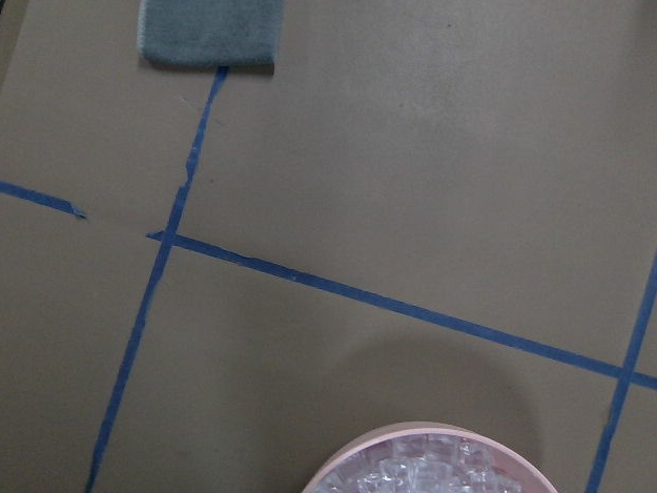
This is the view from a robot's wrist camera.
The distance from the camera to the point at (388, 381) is 0.410 metres.
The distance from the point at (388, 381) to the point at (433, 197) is 0.161 metres.
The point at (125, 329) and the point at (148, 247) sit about 0.073 metres from each other.
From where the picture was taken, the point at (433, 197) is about 0.414 metres away.
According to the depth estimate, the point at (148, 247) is 0.420 metres from the camera.
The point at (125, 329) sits 0.418 metres from the camera.
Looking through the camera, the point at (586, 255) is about 0.409 metres away.
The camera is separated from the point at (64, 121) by 0.426 metres.
